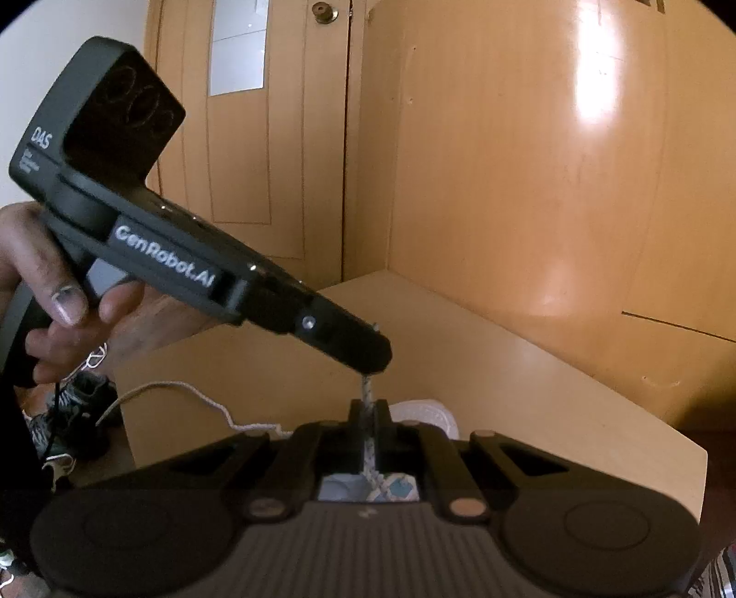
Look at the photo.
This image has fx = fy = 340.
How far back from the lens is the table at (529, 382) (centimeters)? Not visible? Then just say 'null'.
around 42.8 centimeters
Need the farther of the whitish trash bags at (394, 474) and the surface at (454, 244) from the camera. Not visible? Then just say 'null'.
null
